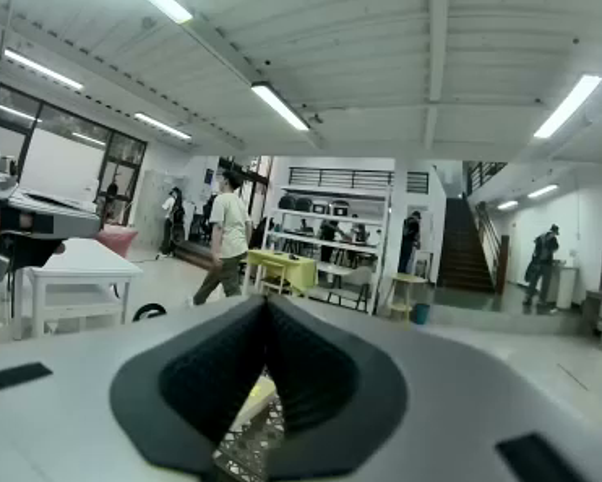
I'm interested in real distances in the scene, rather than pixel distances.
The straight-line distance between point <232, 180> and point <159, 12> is 6.0 ft.
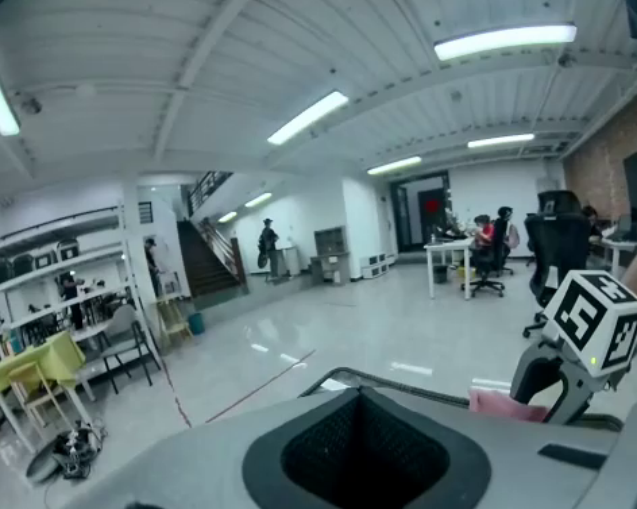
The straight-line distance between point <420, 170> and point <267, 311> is 16.1 ft.
